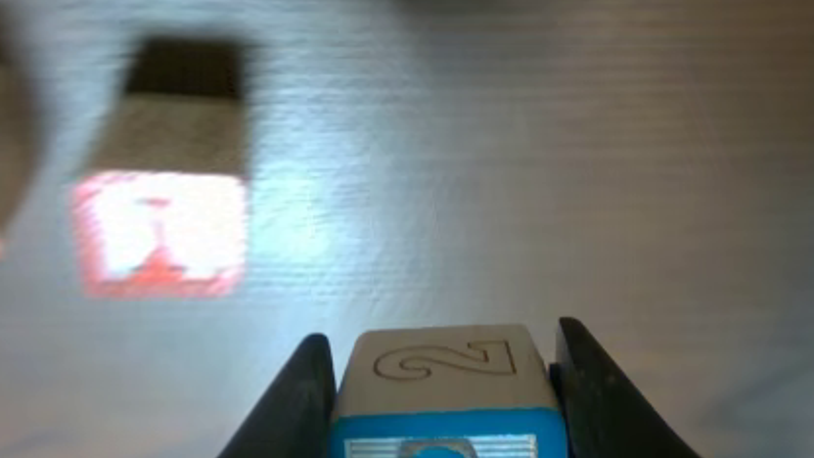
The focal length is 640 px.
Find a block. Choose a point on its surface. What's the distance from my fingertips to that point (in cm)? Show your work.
Where the fingertips would meet: at (424, 382), depth ~ 9.5 cm
Block: at (447, 419), depth ~ 7.4 cm
Ahead = object depth - fingertip depth = 7.4 - 9.5 = -2.1 cm
Right of the fingertips ~ 0.3 cm
Down from the fingertips ~ -0.3 cm
Distance = sqrt(ahead**2 + right**2 + down**2) = sqrt((-2.1)**2 + 0.3**2 + (-0.3)**2) = 2.1 cm
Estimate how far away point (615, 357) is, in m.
0.225
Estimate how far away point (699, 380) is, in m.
0.243
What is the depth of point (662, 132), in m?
0.171
